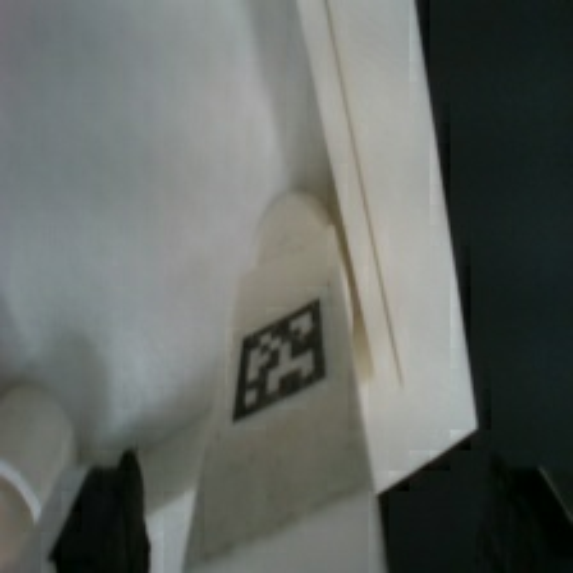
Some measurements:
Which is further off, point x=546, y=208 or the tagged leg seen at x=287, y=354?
point x=546, y=208
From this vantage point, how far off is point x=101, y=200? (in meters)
0.145
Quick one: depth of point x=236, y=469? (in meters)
0.075
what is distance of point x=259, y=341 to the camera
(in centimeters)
9.9
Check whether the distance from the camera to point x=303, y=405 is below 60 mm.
No.
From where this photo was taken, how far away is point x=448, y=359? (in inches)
5.2
